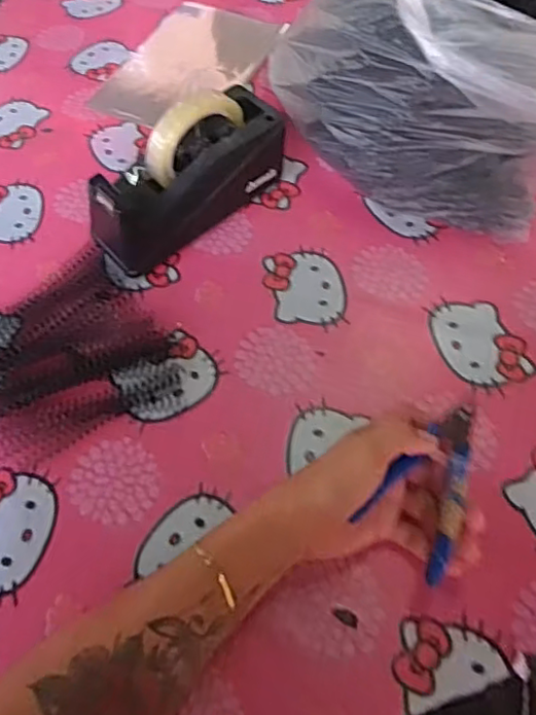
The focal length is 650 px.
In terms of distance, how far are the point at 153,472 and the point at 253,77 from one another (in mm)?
502

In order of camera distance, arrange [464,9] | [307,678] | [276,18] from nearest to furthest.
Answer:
[307,678] < [464,9] < [276,18]

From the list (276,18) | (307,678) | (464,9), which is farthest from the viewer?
(276,18)

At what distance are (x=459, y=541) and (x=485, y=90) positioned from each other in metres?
0.363

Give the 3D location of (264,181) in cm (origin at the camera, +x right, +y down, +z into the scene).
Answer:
(-0.3, -18.6, 65.3)

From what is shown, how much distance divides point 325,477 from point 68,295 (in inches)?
11.68

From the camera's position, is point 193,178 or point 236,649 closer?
point 236,649

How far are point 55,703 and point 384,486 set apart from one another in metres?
0.230

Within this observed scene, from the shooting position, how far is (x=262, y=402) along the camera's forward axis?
1.865ft

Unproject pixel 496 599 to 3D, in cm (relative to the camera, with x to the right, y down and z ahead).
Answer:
(15.1, 15.0, 51.4)

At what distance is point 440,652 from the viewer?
500 millimetres

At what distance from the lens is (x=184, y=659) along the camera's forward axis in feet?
1.478

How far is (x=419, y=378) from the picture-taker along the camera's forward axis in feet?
1.916

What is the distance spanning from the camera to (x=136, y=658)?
43.3cm

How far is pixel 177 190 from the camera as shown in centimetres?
58.5

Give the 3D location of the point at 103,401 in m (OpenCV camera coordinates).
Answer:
(-0.139, 0.029, 0.560)

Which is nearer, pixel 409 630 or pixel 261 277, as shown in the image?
pixel 409 630

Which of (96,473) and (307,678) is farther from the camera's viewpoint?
(96,473)

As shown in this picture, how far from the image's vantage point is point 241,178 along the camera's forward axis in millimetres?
625

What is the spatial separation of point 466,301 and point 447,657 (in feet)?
0.914

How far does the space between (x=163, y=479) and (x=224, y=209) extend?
0.262 metres

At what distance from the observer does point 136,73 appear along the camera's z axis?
76.6 cm

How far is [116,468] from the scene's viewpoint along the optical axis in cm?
54.0
